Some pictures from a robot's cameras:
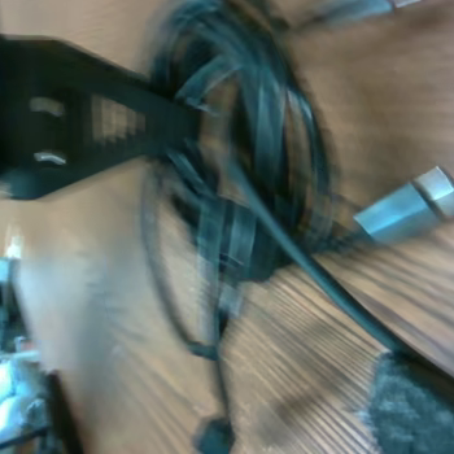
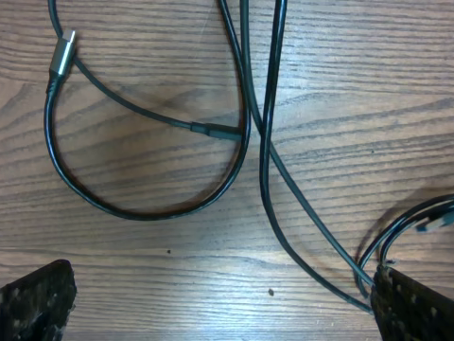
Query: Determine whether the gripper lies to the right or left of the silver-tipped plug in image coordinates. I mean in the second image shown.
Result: Right.
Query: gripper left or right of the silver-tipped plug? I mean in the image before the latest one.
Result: Left.
